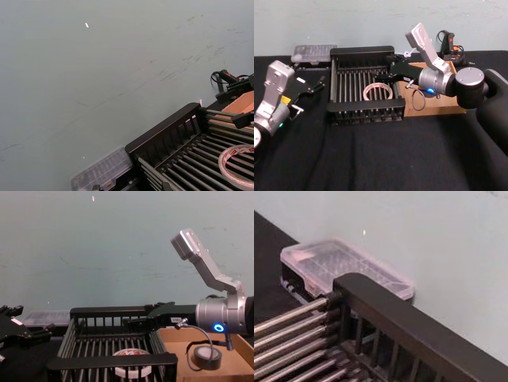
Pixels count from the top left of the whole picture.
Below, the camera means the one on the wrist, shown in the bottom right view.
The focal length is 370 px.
**Question:** Of the spot at [292, 301] and the spot at [323, 363], which sits deeper in the scene?
**Answer:** The spot at [292, 301] lies farther out.

**Question:** I'd like to know the distance between the spot at [292, 301] and the spot at [443, 364]. (in cm) No need to be exact.
**Answer:** Close to 25 cm.

**Question:** Give me the direct distance from the spot at [357, 341] to the spot at [481, 243]. (in cm) No need to be exact.
**Answer:** About 15 cm.

**Question:** Need depth of the spot at [357, 341] from the camera. (in cm) No need to be exact.
**Answer:** I'd say 35 cm.

**Question:** How far does the spot at [416, 226] lie from the point of view of this shot, in cm? No need to be exact.
**Answer:** Roughly 40 cm from the viewpoint.

**Question:** What's the range from the camera to the spot at [434, 221], in cm? No need to be exact.
**Answer:** I'd say 38 cm.

**Question:** Estimate depth: the spot at [443, 364]. (in cm) No need to be exact.
**Answer:** 27 cm, roughly.

